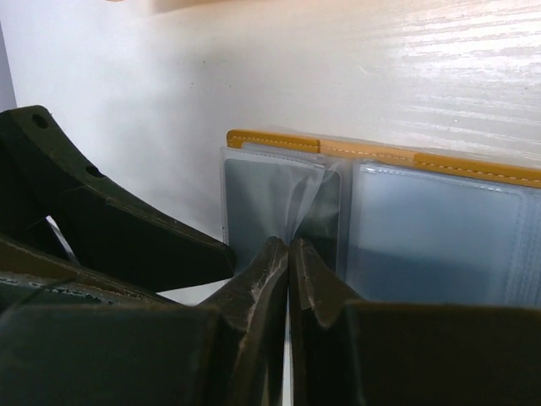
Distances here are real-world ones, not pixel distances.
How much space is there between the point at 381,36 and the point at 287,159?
6.0 centimetres

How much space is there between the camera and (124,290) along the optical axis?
0.132 metres

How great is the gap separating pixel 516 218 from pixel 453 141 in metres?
0.031

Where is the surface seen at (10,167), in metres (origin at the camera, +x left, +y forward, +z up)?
(0.114, 0.167, 0.016)

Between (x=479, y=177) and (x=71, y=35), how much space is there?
371mm

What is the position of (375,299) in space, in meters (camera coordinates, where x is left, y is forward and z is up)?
(-0.042, 0.141, -0.038)

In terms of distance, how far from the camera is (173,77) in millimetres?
233

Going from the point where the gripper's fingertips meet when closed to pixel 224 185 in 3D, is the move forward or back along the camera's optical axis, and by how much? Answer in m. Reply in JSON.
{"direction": "forward", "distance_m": 0.029}

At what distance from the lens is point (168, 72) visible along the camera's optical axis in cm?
23.6

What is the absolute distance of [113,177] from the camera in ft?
1.112

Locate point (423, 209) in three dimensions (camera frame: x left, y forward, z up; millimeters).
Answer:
(-53, 122, -2)

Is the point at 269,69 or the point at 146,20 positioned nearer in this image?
the point at 269,69

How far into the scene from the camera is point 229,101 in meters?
0.198

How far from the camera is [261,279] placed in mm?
99

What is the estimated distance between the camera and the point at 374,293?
0.141 m

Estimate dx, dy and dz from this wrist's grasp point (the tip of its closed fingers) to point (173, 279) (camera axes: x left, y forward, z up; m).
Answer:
(0.053, 0.028, -0.019)

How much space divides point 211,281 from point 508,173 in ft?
0.425

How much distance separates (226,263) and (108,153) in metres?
0.219

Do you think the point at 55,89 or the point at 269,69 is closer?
the point at 269,69

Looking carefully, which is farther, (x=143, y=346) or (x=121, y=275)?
(x=121, y=275)

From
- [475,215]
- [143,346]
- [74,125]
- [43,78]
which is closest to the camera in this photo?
[143,346]

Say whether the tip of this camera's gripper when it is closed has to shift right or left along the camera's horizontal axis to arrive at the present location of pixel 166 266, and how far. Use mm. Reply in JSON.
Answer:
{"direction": "left", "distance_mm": 56}

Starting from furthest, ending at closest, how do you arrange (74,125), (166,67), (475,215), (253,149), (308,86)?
(74,125), (166,67), (253,149), (308,86), (475,215)

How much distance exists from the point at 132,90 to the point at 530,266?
0.271m

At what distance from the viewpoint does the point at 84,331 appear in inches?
1.32

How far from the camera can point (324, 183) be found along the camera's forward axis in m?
0.147

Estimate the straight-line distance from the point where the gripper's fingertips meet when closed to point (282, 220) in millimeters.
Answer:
15
